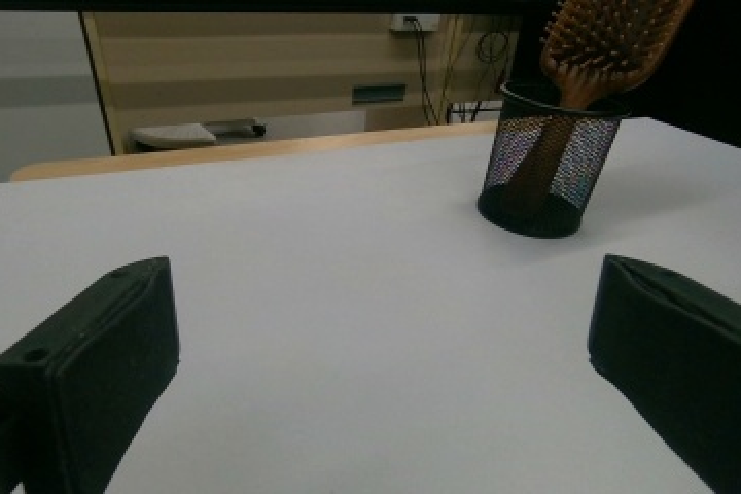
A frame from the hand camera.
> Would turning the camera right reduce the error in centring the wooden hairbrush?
yes
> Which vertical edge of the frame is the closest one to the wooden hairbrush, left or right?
right
